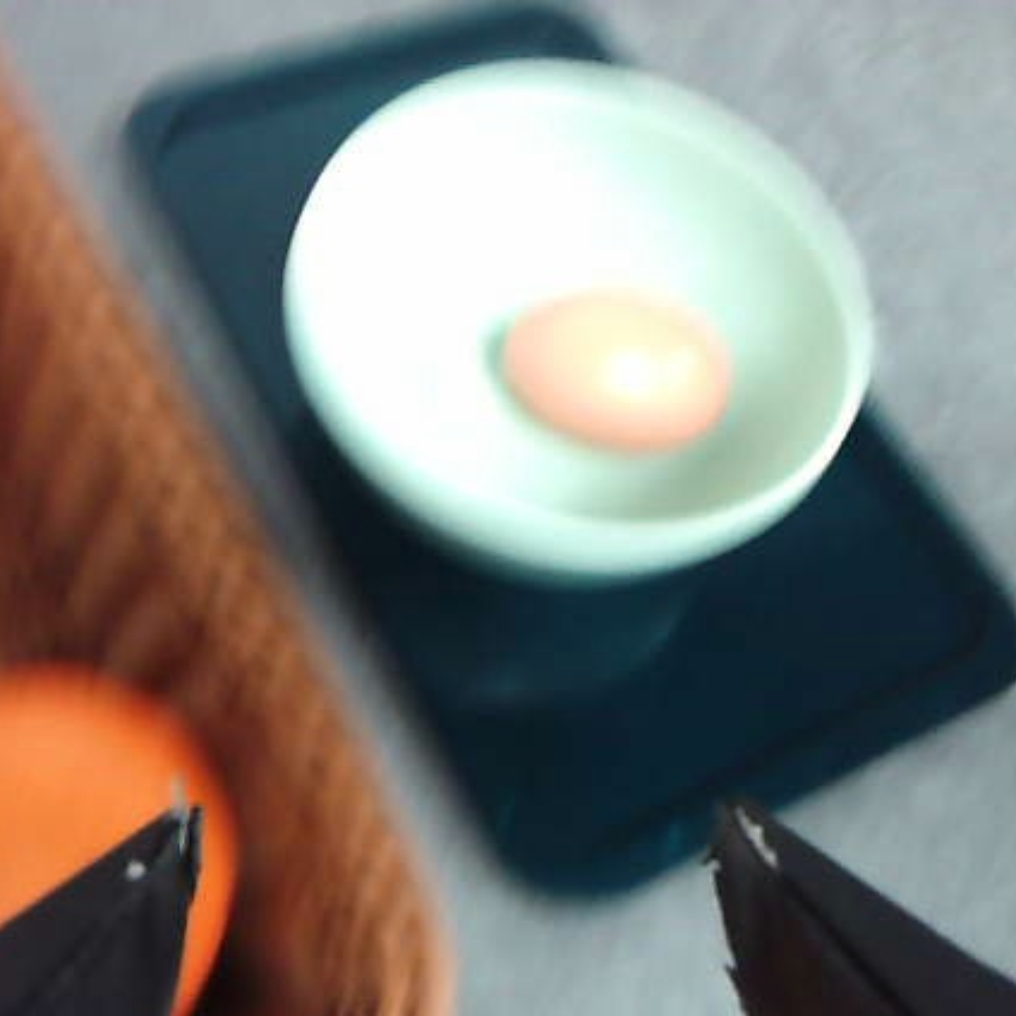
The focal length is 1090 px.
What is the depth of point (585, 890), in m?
0.256
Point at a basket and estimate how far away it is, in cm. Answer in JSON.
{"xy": [51, 513], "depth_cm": 25.9}
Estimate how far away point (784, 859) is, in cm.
11.0
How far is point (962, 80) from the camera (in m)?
0.396
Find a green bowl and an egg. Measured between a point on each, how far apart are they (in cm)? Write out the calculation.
Green bowl: at (511, 185), depth ≈ 30.4 cm
Egg: at (621, 370), depth ≈ 29.7 cm
Offset across the image ≈ 6.1 cm
Depth offset = 30.4 - 29.7 = 0.7 cm
Distance = √(offset across the image² + depth offset²) = √(6.1² + 0.7²) = 6.1 cm
